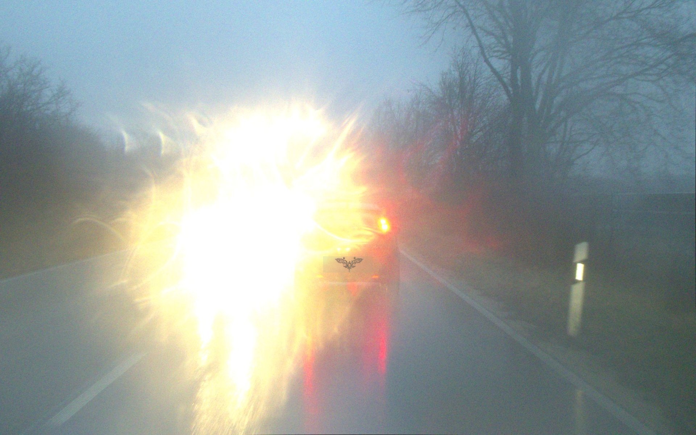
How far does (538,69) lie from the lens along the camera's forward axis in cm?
3035

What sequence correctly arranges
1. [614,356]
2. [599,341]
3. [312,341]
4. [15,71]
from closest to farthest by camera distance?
[614,356] → [599,341] → [312,341] → [15,71]

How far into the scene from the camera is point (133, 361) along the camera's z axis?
11.5 m

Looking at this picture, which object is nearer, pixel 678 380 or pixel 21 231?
pixel 678 380

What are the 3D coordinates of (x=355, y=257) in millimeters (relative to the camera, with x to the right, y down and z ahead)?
(143, 662, 18495)

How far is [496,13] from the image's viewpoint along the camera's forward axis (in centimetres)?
3099

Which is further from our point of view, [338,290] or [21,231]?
[21,231]

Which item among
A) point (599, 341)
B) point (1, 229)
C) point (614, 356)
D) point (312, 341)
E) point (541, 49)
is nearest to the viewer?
point (614, 356)

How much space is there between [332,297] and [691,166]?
466 inches

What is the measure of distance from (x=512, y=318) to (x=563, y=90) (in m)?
15.0

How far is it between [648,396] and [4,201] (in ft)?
100

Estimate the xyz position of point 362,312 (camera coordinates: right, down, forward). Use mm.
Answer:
(246, 1467, 18501)

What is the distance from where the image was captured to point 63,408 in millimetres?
8682

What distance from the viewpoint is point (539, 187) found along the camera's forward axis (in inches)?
1198

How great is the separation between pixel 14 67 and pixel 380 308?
37.1 meters

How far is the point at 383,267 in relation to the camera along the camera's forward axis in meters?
18.5

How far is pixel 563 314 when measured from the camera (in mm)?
13712

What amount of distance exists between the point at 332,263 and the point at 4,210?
21.9m

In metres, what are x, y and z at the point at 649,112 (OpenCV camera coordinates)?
(6.80, -2.23, 27.77)

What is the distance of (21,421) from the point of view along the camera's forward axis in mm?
8327

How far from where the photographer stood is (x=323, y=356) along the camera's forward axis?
60.5 ft

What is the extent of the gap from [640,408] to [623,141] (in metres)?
18.8
